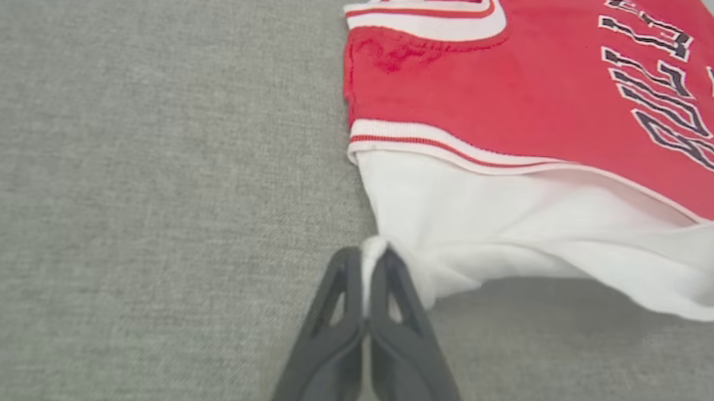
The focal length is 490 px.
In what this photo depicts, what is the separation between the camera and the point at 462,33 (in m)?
0.258

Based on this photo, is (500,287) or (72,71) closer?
(500,287)

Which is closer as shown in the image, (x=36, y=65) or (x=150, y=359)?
(x=150, y=359)

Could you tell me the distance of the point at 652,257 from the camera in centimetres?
15.6

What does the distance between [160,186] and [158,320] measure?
0.159 ft

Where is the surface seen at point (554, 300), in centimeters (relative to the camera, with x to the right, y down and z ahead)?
(7.1, 3.5, 17.1)

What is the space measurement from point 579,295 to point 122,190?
16.2 centimetres

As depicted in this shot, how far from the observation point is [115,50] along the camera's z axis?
20.3cm

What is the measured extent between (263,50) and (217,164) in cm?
7.3

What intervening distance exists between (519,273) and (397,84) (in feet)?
0.355

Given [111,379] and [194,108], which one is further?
[194,108]

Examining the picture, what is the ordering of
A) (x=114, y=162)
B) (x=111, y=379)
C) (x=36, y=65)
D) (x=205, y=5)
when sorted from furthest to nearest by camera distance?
(x=205, y=5) > (x=36, y=65) > (x=114, y=162) > (x=111, y=379)

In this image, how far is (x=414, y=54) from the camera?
23.9 cm

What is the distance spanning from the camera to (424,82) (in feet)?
0.741

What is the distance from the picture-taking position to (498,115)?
0.218 m

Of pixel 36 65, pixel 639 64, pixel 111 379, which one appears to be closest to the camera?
pixel 111 379

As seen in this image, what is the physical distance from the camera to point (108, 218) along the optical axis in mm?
153

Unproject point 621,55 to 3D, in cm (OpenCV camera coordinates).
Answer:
(15.8, -8.8, 28.7)

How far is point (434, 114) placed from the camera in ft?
0.685

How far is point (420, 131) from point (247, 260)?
0.288ft

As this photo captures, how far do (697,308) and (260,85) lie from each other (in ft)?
0.596

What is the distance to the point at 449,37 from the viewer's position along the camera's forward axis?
252mm

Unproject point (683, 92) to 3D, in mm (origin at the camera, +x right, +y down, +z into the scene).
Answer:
(192, -65, 279)
